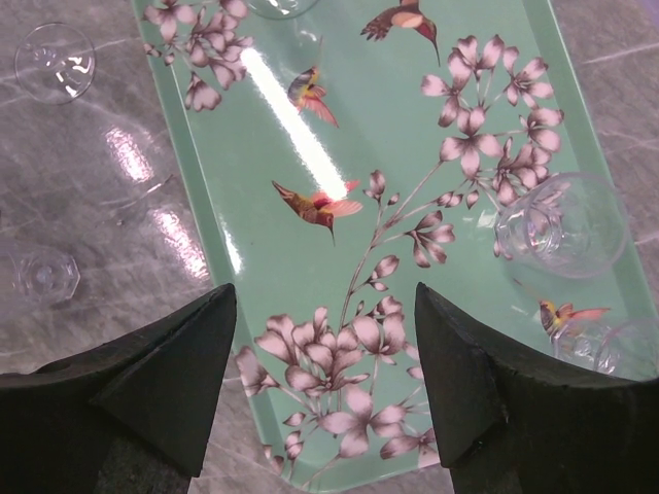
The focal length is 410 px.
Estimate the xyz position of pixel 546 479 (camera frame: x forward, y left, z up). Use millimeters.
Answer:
(60, -31, -35)

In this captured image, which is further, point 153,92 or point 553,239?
point 153,92

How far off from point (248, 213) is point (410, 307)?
14.6 centimetres

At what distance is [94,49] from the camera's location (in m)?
0.335

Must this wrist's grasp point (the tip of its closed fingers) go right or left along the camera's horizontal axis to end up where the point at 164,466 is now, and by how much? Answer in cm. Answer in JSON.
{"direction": "left", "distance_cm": 3.3}

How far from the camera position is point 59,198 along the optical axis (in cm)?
33.2

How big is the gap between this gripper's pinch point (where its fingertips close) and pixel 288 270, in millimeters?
172

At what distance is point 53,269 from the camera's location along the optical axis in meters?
0.330

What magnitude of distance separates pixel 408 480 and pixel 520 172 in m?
0.256

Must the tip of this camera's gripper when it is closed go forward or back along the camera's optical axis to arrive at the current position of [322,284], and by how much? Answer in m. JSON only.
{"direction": "forward", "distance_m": 0.167}

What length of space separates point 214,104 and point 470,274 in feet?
0.797

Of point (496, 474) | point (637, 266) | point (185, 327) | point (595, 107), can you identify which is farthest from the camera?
point (595, 107)

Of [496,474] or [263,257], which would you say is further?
[263,257]

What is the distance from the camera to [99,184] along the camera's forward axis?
1.086ft

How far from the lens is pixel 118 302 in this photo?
327mm

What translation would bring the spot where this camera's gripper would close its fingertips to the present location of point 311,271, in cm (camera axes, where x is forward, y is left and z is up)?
(16.8, 1.5, -0.2)

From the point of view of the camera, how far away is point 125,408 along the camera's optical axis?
73mm

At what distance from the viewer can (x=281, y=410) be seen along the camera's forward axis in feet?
1.035

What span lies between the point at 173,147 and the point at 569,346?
0.346 m

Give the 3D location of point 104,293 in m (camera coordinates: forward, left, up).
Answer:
(0.328, 0.190, -0.040)

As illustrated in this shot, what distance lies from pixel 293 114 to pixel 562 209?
0.223 metres

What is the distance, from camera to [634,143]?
31.6 centimetres

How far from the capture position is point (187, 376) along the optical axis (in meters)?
0.102

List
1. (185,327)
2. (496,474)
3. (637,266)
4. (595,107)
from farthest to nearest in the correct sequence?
(595,107)
(637,266)
(185,327)
(496,474)

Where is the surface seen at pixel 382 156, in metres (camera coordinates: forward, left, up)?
(0.318, -0.035, 0.069)

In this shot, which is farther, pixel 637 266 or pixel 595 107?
pixel 595 107

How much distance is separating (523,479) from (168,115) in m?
0.339
